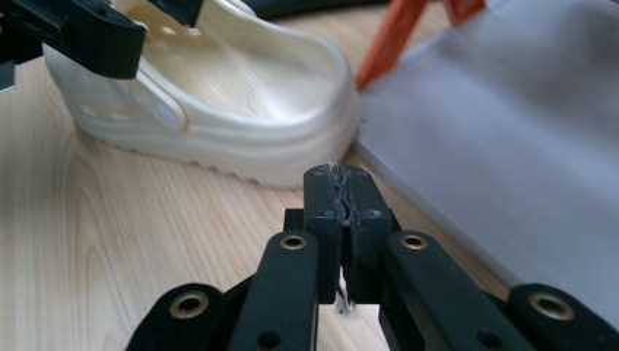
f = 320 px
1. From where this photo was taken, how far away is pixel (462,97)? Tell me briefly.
It's 22.1 cm away.
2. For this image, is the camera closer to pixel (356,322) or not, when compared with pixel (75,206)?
Yep
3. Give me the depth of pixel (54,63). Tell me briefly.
Roughly 20.6 cm.
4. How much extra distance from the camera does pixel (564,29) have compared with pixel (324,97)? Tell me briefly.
The gap is 8.3 cm.
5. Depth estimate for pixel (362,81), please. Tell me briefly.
22.6 cm from the camera.
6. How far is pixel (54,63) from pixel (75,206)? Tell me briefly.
Looks like 9.6 cm.
